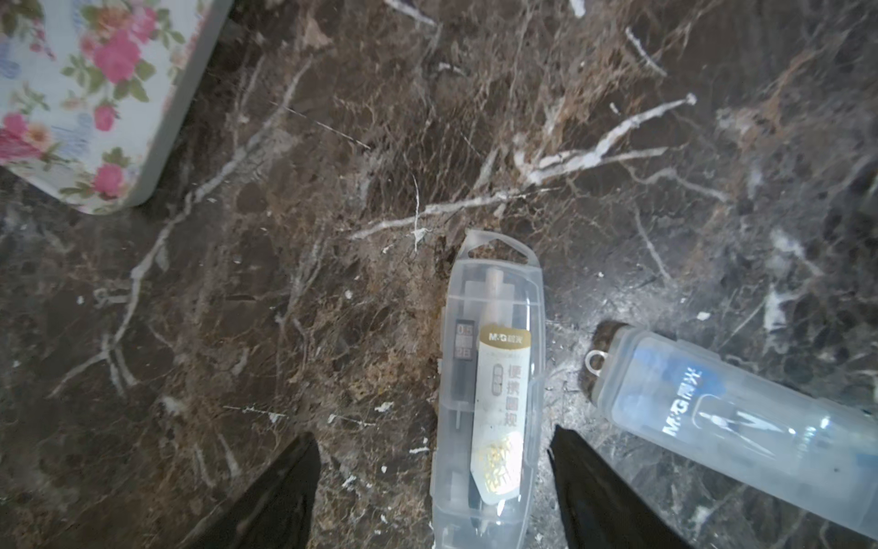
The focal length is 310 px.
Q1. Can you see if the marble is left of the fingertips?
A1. yes

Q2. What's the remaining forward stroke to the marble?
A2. 7.4 centimetres.

